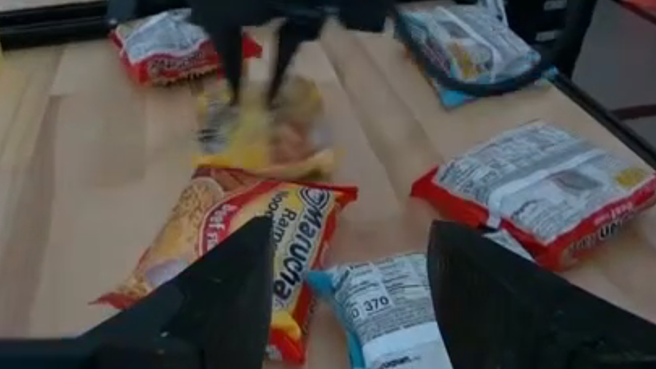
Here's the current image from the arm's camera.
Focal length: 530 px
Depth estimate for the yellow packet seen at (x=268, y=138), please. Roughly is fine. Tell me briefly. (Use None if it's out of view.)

The depth is 38 centimeters.

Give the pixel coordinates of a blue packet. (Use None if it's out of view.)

(x=392, y=350)

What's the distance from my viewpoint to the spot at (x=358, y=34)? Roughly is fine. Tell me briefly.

The spot at (x=358, y=34) sits about 60 centimeters away.

